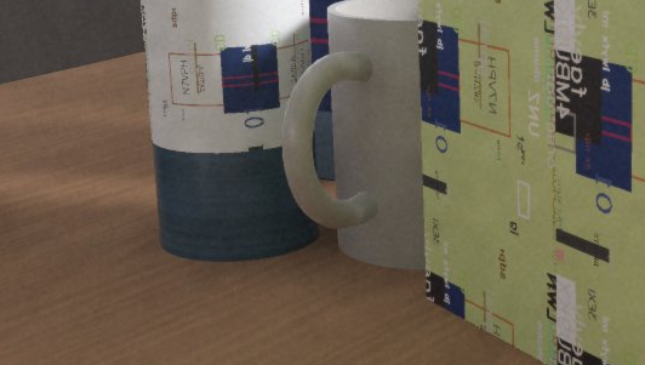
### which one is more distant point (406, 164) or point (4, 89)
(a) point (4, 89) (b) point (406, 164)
a

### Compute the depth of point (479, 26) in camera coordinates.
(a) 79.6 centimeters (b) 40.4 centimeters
b

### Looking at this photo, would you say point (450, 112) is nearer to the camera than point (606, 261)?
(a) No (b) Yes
a

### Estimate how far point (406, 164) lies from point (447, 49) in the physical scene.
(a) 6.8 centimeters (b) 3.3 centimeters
a

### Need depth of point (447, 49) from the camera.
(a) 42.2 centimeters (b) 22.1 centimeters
a

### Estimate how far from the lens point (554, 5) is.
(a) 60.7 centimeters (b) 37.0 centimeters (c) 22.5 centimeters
b

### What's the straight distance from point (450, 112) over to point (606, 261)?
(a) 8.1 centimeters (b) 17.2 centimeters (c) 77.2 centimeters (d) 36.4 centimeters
a

